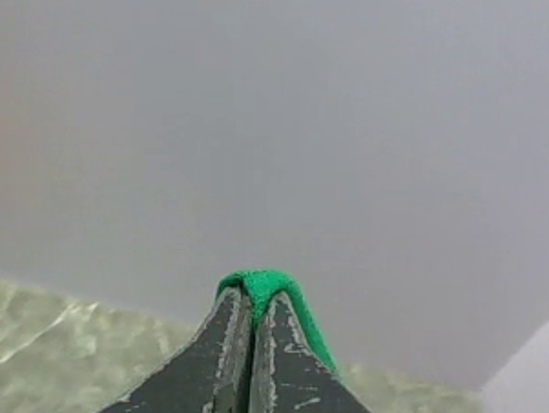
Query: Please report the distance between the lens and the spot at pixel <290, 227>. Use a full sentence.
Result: Seen from the camera, the spot at pixel <290, 227> lies at a depth of 919 millimetres.
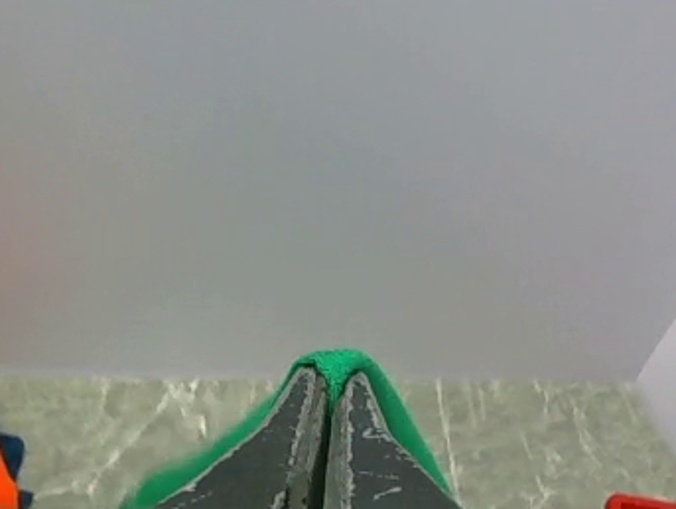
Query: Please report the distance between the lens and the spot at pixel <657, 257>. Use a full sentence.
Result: Seen from the camera, the spot at pixel <657, 257> lies at a depth of 1022 millimetres.
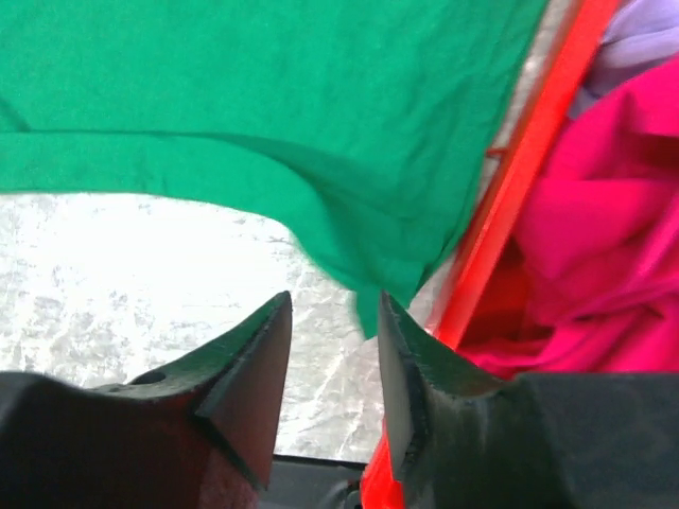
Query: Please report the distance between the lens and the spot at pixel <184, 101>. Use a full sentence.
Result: Seen from the camera, the spot at pixel <184, 101> lies at a depth of 259 millimetres.
